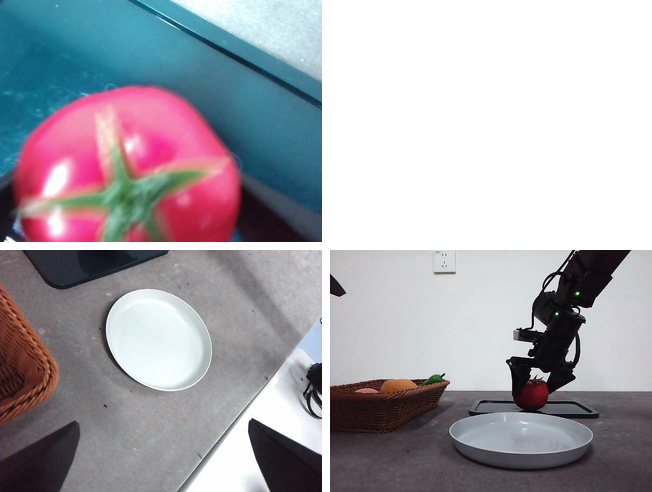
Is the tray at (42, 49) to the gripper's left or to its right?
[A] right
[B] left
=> [B] left
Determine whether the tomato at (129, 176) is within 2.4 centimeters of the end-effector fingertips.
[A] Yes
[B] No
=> [B] No
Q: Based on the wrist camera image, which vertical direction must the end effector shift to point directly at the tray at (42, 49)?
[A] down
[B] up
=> [B] up
